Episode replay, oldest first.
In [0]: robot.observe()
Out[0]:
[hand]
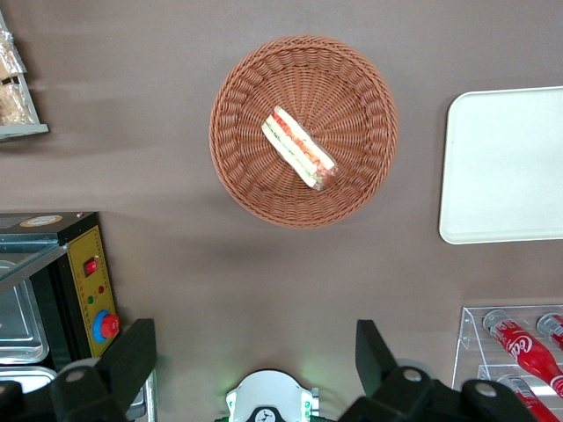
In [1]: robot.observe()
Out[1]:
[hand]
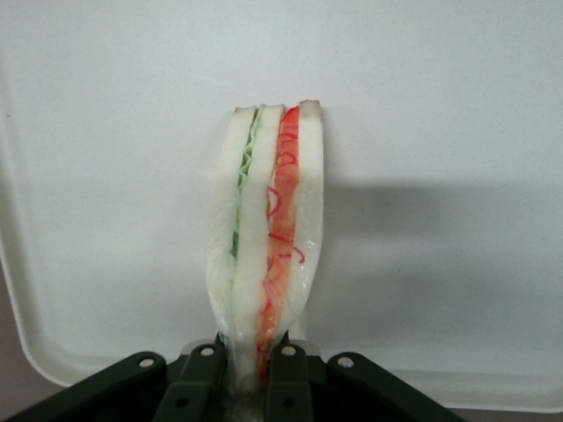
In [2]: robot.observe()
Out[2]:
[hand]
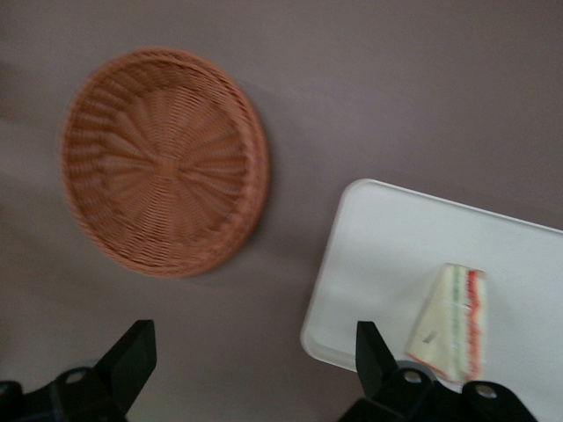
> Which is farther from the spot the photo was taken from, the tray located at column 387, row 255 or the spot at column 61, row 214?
The spot at column 61, row 214.
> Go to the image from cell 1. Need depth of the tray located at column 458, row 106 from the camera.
182 millimetres.
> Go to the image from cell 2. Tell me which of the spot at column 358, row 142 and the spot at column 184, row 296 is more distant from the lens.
The spot at column 184, row 296.
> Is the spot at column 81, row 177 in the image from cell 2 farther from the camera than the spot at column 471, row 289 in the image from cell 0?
No.
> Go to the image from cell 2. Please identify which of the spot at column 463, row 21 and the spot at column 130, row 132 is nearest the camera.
The spot at column 463, row 21.
